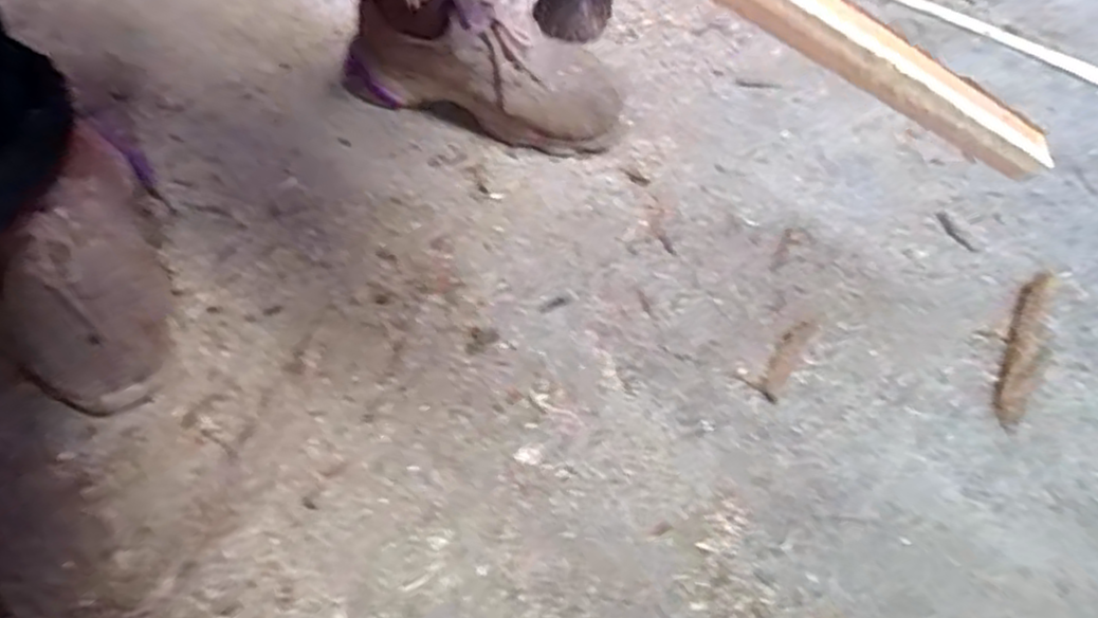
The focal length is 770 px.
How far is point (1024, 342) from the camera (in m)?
0.460
